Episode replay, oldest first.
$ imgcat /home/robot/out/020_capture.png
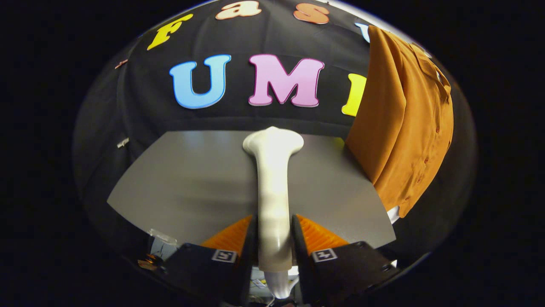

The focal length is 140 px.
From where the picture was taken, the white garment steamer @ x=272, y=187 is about 16 centimetres away.
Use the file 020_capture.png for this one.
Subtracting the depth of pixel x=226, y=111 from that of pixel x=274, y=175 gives -41 centimetres.
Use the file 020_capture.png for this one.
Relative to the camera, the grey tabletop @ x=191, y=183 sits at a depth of 19 centimetres.
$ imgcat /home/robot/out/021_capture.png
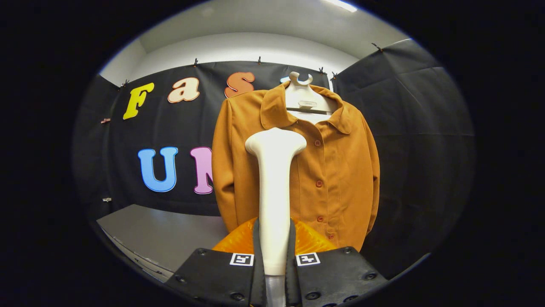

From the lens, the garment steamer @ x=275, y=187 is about 13 centimetres away.
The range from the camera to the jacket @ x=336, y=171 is 30 centimetres.
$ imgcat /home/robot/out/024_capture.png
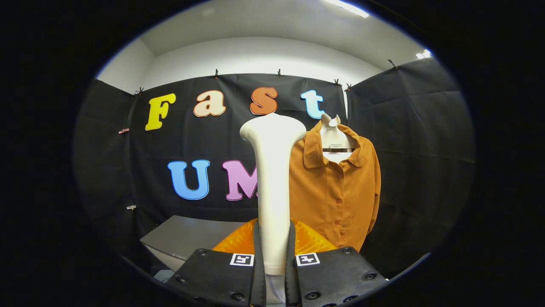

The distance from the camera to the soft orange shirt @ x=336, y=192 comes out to 41 centimetres.
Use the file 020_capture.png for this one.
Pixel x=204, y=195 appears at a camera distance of 17 centimetres.
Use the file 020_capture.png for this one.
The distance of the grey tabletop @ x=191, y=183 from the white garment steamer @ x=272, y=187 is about 13 centimetres.
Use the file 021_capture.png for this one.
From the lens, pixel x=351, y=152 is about 31 centimetres away.
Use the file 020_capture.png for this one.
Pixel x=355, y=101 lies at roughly 65 centimetres from the camera.
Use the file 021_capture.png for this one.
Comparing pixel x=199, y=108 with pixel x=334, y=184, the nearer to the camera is pixel x=334, y=184.
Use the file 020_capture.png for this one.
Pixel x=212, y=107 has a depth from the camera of 55 centimetres.
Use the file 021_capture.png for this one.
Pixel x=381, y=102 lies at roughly 58 centimetres from the camera.
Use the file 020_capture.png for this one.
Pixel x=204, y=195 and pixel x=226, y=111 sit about 53 centimetres from each other.
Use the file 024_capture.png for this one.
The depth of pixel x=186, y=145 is 77 centimetres.
